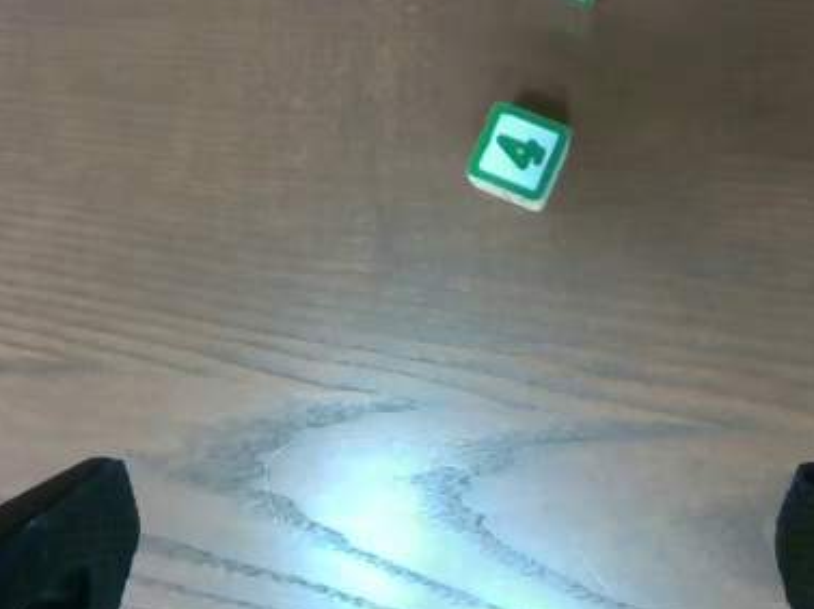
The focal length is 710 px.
I need the approach-axis distance from the fingertips to the green-marked cube located at (523, 141). (in cm) Reply in plain English.
Answer:
Estimated 17.2cm.
In which lateral direction, left or right, does the green-marked cube located at (523, 141) sit relative to the gripper? Reply in plain English.
Answer:
The answer is right.
